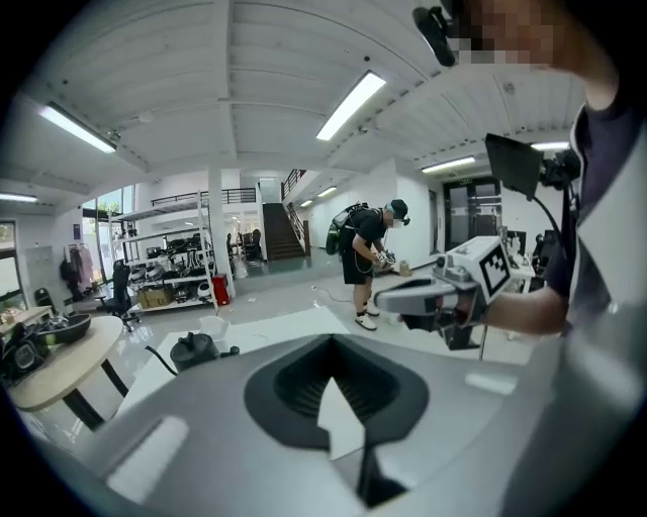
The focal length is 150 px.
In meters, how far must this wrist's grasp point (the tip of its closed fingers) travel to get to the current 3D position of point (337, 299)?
2.575

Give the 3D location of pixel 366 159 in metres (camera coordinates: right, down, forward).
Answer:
(0.948, -2.400, 3.235)

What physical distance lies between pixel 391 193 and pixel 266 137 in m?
2.929

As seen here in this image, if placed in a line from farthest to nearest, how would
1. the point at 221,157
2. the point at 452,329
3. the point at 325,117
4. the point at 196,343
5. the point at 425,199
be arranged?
the point at 425,199
the point at 221,157
the point at 325,117
the point at 196,343
the point at 452,329

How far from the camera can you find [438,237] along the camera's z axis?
444.8cm

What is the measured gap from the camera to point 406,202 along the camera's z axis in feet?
11.119

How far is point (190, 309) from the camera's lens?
2.151m

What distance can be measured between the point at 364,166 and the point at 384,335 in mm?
3919

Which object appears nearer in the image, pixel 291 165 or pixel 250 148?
pixel 250 148

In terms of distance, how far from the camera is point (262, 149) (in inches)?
99.28

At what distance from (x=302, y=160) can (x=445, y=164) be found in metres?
3.069

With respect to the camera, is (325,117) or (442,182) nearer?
(325,117)

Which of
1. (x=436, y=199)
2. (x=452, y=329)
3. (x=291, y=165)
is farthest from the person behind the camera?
(x=436, y=199)

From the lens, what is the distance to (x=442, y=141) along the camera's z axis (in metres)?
2.189

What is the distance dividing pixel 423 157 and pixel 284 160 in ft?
10.837

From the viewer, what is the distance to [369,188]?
12.843ft

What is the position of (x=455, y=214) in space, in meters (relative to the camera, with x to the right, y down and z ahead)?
(4.198, -1.440, 4.029)

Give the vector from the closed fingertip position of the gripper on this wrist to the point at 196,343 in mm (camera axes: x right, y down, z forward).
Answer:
(-289, 131, 134)

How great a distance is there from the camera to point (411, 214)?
138.56 inches

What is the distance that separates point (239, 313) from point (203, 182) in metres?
6.696

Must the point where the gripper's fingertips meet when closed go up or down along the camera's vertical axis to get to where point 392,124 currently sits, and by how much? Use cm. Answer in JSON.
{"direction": "up", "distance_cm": 228.0}

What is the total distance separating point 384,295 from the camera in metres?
0.195

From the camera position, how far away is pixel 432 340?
1.370 metres

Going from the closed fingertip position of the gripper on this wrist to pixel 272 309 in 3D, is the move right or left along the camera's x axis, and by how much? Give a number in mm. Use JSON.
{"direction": "left", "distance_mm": 885}

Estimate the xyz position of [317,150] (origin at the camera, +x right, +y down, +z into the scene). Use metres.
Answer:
(-0.196, -2.320, 2.885)

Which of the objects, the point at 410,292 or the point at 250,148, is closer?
the point at 410,292

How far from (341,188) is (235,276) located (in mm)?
4225
